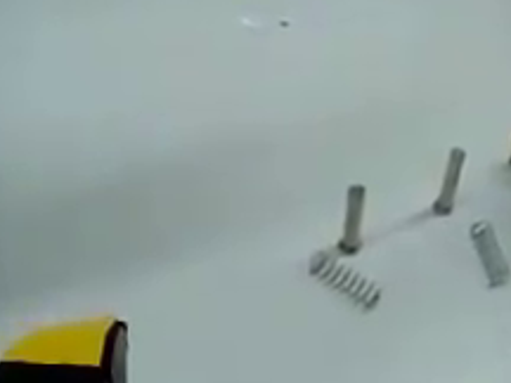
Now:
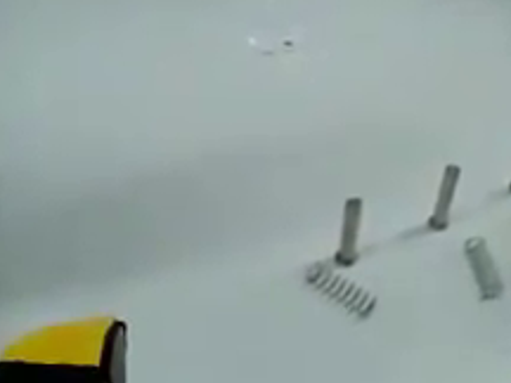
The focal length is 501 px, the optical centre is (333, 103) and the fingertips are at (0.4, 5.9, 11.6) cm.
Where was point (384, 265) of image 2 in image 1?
[389, 253]
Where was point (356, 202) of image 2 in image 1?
[358, 189]
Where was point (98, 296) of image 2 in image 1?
[97, 293]
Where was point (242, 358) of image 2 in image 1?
[245, 353]
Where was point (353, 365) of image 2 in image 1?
[356, 358]
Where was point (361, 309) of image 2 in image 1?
[366, 300]
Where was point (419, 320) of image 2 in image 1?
[425, 309]
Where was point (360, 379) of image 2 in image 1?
[366, 373]
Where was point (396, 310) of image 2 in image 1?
[401, 300]
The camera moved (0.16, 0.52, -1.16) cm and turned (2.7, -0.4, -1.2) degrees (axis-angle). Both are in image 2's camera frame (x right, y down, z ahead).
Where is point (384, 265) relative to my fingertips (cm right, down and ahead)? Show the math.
Same point in image 1: (389, 253)
Lens distortion: too large to triangulate
Estimated depth ≈ 35.6 cm
Right of the camera ≈ 3.8 cm
Down from the camera ≈ 12.0 cm
Offset = (right, down, depth) − fingertips = (3.8, 12.0, 35.6) − (0.4, 5.9, 11.6) = (3.4, 6.1, 24.0) cm
Is that point where the fingertips would close? no
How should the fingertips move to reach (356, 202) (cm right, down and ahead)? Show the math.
Same point in image 1: (358, 189)
Lens distortion: small
With the camera's turn undone = (358, 189) rotated by (-2.7, 0.4, 1.2) degrees = (360, 214)
Disparity in y = 214 − 202 = 12 px
Pixels from centre = 214 − 103 = 111 px
Depth = (focal length × move down − pixels from centre × move ahead) / disparity = (501 × 0.52 − 111 × (-1.16)) / 12 = (260.52 − (-128.76)) / 12 = 389.28 / 12 = 32.4 cm
Right of the camera = (x − centre x) × depth / focal length = (356 − 333) × 32.4 / 501 = 1.5 cm
Down from the camera = (y − centre y) × depth / focal length = (202 − 103) × 32.4 / 501 = 6.4 cm
Offset = (right, down, depth) − fingertips = (1.5, 6.4, 32.4) − (0.4, 5.9, 11.6) = (1.1, 0.5, 20.8) cm
Is that point where the fingertips would close? no
